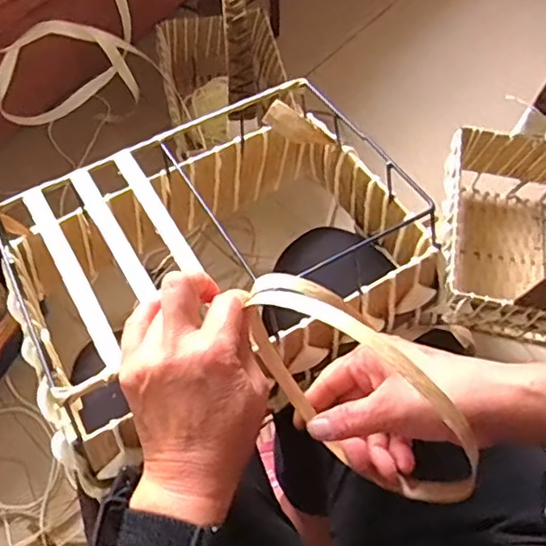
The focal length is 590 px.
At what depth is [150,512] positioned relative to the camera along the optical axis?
0.328 meters

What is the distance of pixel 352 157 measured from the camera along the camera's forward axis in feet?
1.742

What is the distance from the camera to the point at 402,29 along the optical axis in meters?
1.758

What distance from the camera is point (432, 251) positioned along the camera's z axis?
466mm

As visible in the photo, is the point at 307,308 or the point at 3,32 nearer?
the point at 307,308

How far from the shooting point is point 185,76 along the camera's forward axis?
126.6 centimetres

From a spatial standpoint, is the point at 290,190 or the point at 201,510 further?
the point at 290,190

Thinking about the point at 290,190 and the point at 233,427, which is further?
the point at 290,190

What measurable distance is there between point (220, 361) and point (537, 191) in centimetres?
102.9

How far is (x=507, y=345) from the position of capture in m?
1.067

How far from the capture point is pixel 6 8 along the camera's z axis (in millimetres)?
832

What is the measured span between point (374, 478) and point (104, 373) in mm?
192

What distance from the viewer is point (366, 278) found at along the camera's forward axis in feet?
2.022

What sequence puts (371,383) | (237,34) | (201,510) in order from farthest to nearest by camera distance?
(237,34) → (371,383) → (201,510)

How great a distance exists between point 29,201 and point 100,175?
31.46 inches

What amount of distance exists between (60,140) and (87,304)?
0.915 metres

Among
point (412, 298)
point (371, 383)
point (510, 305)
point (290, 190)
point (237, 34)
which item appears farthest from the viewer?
point (290, 190)

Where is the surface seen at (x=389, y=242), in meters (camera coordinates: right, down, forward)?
(0.111, -0.031, 0.571)

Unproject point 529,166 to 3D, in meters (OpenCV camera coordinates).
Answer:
(0.484, -0.205, 1.131)

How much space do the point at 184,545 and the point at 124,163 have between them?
0.942 feet

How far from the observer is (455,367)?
1.211 ft

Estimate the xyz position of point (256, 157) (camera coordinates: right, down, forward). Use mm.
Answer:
(-17, -116, 575)

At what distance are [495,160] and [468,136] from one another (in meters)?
0.088
